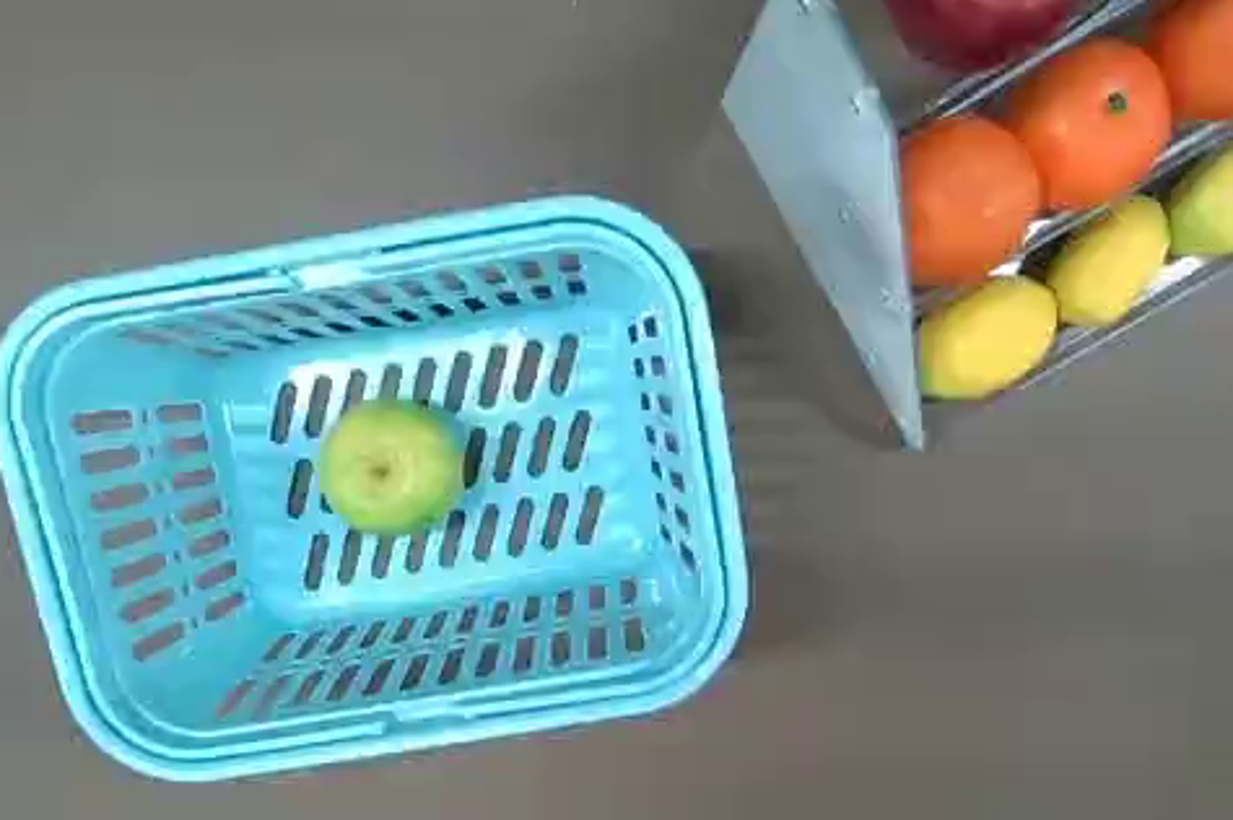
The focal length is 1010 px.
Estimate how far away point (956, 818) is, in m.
0.668
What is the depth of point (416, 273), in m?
0.454
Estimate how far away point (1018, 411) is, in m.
0.622
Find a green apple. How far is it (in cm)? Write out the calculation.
Location: (393, 468)
Endpoints: (317, 469), (463, 469)
Size in the image = 463 − 317 = 146 px
Real size ≈ 8.2 cm
Depth = focal length × real size / size in the image = 1010 × 8.2 / 146 = 56.7 cm
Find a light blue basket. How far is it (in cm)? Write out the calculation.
Location: (338, 253)
Endpoints: (18, 552), (728, 434)
Size in the image = √((728 − 18)² + (552 − 434)²) = 720 px
Real size ≈ 32.2 cm
Depth = focal length × real size / size in the image = 1010 × 32.2 / 720 = 45.2 cm
